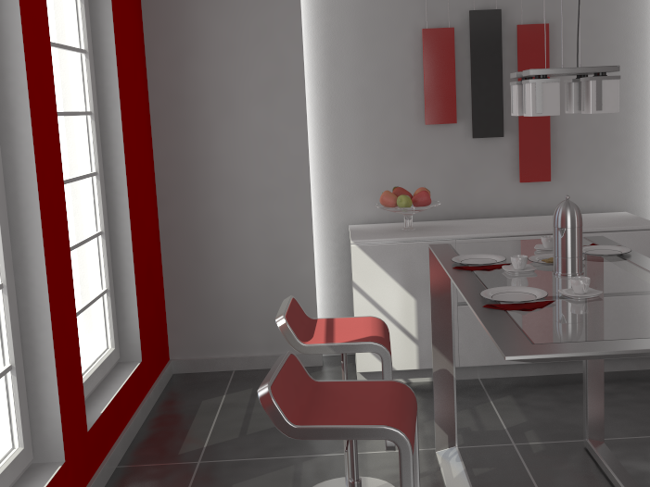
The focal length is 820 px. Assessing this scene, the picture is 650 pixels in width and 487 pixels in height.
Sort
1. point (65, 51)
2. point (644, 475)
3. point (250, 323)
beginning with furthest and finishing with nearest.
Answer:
point (250, 323) → point (65, 51) → point (644, 475)

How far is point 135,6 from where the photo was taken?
4810 millimetres

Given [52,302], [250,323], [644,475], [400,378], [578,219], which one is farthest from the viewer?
[250,323]

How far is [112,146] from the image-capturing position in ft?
14.4

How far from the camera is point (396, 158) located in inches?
208

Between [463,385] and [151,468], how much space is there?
1.84 metres

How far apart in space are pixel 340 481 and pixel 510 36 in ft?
9.93

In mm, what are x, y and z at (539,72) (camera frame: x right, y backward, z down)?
(705, -2662, -563)

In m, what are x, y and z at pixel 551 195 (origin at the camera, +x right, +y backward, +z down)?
(1.48, -5.32, -0.31)

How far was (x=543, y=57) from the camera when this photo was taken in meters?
5.12

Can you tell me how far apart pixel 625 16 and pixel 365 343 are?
10.6ft

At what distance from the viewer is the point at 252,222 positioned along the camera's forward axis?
16.9 ft

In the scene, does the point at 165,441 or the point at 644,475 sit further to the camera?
the point at 165,441

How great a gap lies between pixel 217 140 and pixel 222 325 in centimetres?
117

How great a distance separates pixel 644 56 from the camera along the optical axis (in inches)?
203

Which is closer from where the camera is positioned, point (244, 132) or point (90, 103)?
point (90, 103)

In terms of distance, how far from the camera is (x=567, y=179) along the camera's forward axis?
17.4ft

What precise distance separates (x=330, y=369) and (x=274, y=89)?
70.2 inches

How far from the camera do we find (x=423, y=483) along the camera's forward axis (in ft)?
11.7

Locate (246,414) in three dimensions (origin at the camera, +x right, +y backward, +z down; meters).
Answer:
(-0.43, -4.53, 0.93)

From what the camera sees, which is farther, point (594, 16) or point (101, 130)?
point (594, 16)

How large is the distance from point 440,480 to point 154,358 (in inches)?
79.3

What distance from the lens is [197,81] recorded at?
5.02 meters
